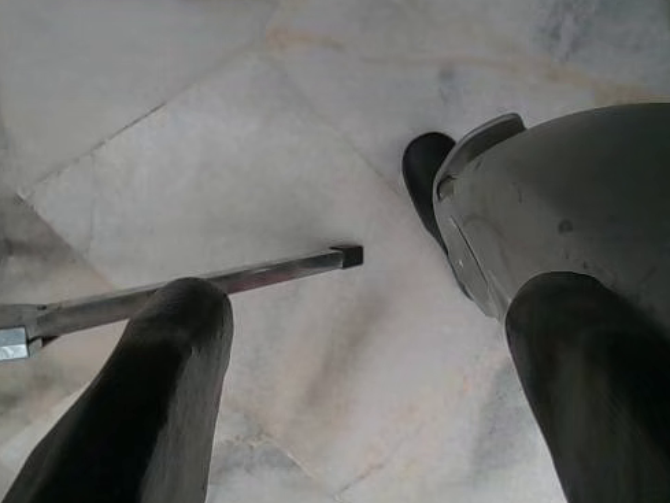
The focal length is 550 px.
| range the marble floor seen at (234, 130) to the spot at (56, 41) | 21.8 cm. |
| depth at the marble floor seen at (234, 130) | 60.5 cm. |
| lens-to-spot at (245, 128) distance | 60.4 cm. |
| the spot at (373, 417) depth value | 64.6 cm. |
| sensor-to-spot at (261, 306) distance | 63.6 cm. |
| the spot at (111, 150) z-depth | 61.9 cm. |
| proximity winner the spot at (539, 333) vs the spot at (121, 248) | The spot at (539, 333). |
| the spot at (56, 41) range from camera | 60.4 cm. |
